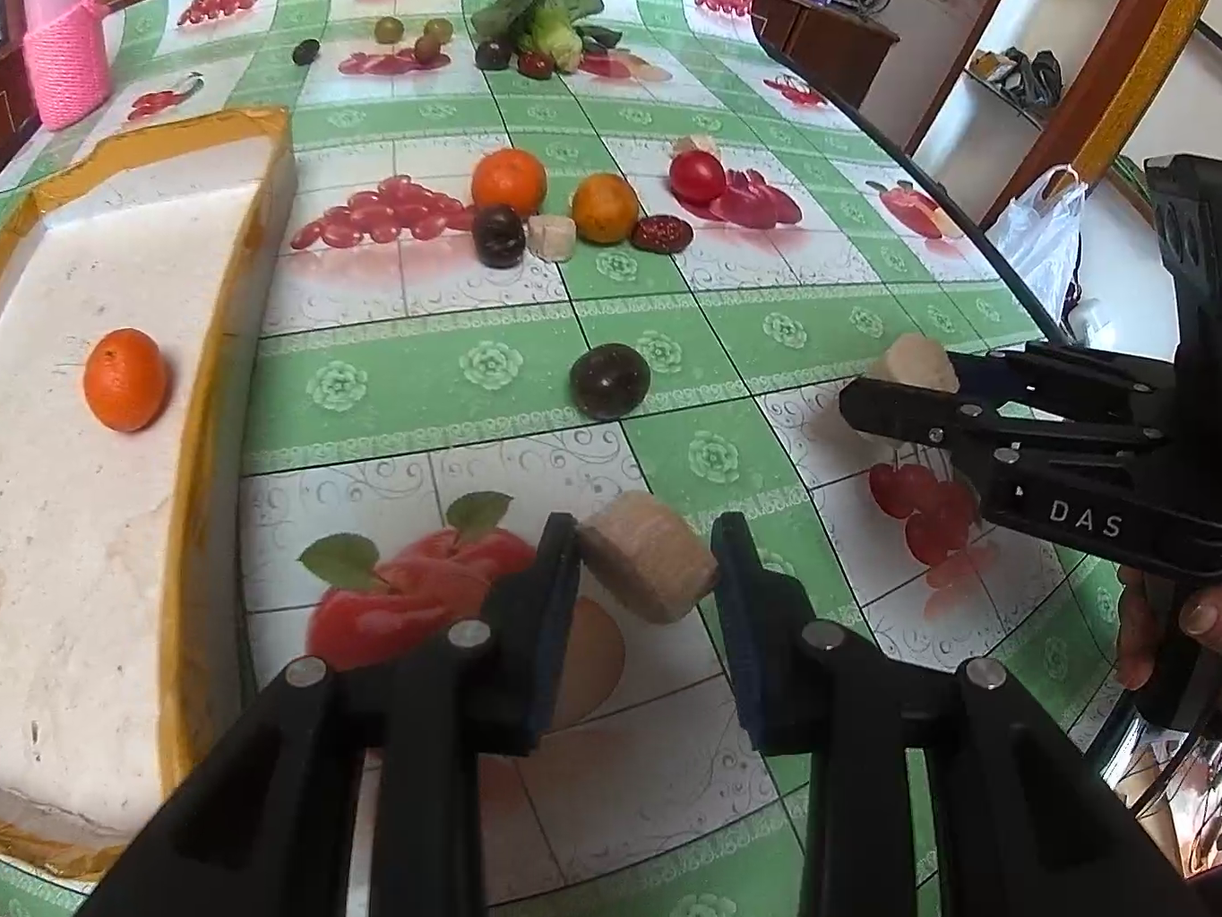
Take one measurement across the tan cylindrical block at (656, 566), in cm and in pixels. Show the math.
True size ≈ 2.7 cm
Endpoints: (603, 508), (694, 607)
Size in the image = sqrt((694 - 603)^2 + (607 - 508)^2) = 134 px
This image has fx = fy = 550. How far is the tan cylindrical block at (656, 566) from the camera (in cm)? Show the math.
Depth = focal length * true size / size in the image = 550 * 2.7 / 134 = 11.1 cm
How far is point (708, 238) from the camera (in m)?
0.275
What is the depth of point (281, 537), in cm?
13.4
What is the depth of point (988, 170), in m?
1.125
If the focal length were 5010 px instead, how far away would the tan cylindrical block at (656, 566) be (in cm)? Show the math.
Depth = focal length * true size / size in the image = 5010 * 2.7 / 134 = 100.9 cm
